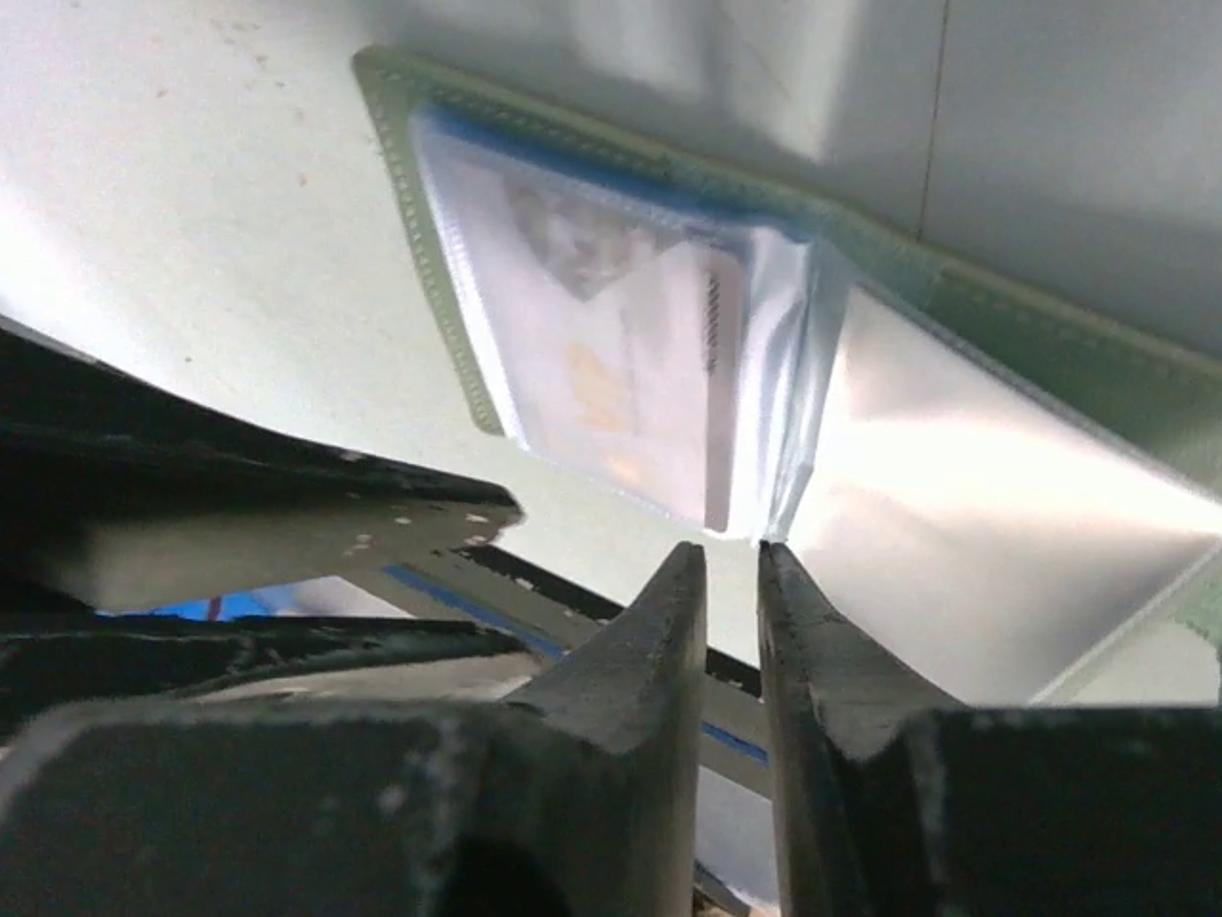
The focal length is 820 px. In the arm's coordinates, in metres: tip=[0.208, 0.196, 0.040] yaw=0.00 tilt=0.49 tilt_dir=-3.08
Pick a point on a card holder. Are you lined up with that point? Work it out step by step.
Card holder: pixel (1140, 373)
Going straight down, the gripper lands at: (787, 465)
Offset right in the picture ≈ 0.049 m
Offset up in the picture ≈ 0.050 m
Picture right, in the arm's axes = (cos(yaw), sin(yaw)) = (cos(0.00), sin(0.00)) = (1.000, 0.000)
Picture up, in the arm's axes = (-sin(yaw), cos(yaw)) = (0.000, 1.000)
Move = offset right * picture right + offset up * picture up = 0.049 * (1.000, 0.000) + 0.050 * (0.000, 1.000) = (0.049, 0.050) m
New position = tip + move = (0.208, 0.196) + (0.049, 0.050) = (0.257, 0.246) m
Distance to move = sqrt(0.049^2 + 0.050^2) = 0.070 m
Lined up (within 0.02 m)? 0.070 >= 0.02, so no
